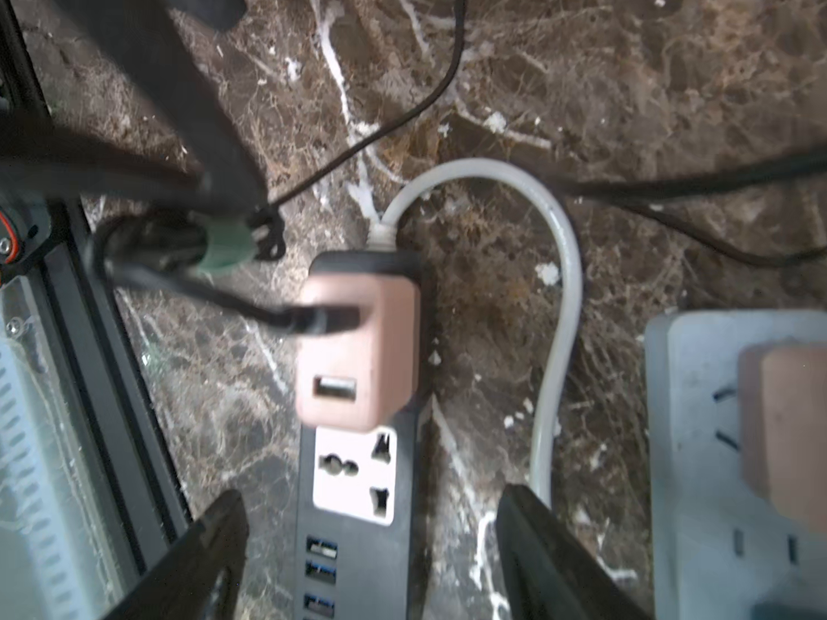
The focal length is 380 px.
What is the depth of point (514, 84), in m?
0.161
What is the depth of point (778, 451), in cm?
9.8
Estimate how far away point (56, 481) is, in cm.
23.8
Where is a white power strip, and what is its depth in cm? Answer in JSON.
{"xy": [355, 466], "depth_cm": 15.3}
